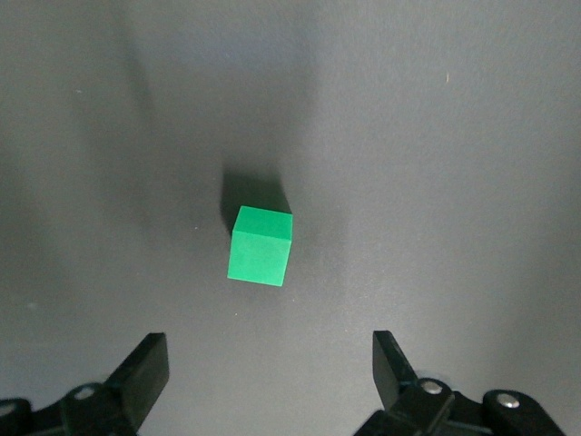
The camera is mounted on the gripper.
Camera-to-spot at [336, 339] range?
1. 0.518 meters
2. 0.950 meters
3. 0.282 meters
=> 3
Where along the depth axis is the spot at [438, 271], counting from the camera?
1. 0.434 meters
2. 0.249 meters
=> 2
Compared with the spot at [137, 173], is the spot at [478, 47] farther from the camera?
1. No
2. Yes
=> 1
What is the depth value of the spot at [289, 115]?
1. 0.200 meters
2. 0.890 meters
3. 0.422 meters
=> 1
